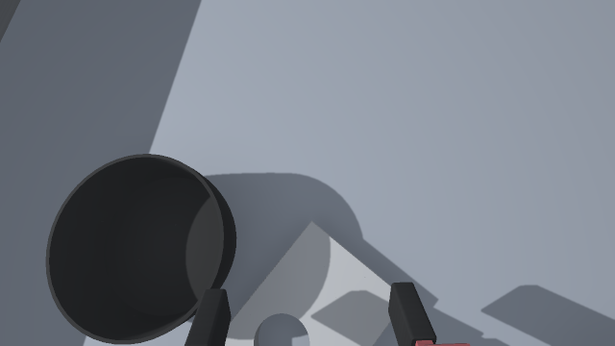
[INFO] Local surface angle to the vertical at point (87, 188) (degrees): 2
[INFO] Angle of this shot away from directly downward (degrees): 14
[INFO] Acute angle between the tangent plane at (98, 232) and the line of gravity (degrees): 13
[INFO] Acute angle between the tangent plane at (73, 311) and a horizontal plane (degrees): 88
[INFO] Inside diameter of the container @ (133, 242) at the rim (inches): 3
